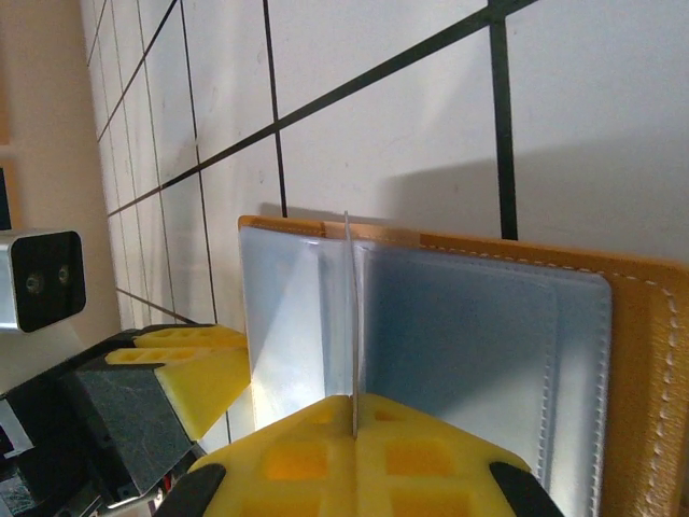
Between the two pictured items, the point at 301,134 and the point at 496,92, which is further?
the point at 301,134

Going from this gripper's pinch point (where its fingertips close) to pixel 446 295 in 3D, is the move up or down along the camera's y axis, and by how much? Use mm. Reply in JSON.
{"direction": "up", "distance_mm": 27}

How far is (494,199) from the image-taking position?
0.304ft

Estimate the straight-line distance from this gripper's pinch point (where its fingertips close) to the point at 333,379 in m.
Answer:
0.040

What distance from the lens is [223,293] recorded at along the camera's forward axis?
24.0 centimetres

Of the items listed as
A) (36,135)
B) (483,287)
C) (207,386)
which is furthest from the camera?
(36,135)

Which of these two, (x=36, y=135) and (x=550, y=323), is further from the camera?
(x=36, y=135)

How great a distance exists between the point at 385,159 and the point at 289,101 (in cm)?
5.9

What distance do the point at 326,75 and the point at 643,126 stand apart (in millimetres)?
96

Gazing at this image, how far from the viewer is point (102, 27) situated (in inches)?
17.61

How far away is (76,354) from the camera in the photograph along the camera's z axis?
19.9 centimetres

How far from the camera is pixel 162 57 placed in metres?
0.283

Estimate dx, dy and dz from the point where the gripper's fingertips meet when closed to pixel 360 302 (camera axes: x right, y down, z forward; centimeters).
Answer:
(0.2, -2.3, 2.8)

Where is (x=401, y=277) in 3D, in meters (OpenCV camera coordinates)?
(0.014, 0.004, 0.106)

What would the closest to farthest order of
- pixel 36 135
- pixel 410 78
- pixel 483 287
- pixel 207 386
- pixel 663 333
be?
pixel 663 333 < pixel 483 287 < pixel 410 78 < pixel 207 386 < pixel 36 135

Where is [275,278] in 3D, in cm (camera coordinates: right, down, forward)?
(-2.4, 0.5, 14.8)

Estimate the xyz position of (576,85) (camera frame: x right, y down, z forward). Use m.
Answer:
(0.042, -0.032, 0.076)

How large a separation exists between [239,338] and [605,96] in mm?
173

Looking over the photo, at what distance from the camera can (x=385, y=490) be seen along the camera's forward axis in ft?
0.189

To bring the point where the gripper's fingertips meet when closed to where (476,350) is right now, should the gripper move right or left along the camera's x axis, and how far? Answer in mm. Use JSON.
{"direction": "right", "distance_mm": 26}

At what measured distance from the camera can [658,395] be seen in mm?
68

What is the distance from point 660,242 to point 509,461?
0.043 m

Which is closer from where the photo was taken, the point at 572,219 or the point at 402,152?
the point at 572,219

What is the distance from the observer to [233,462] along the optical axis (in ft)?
0.213

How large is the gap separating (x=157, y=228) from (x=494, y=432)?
1.071 feet

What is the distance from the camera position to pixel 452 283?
3.68 inches

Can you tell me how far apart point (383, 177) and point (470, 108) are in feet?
0.108
